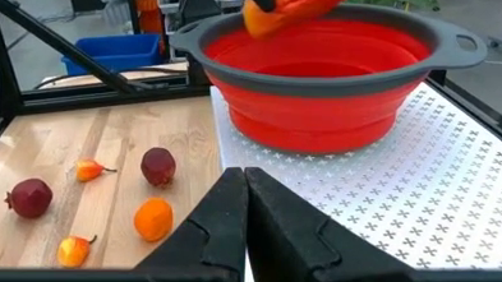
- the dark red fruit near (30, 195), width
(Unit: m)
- 0.047 m
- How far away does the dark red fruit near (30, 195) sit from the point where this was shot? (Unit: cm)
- 49.3 cm
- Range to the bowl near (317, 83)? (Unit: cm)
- 25.7 cm
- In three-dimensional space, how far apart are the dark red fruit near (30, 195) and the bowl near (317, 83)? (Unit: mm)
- 383 mm
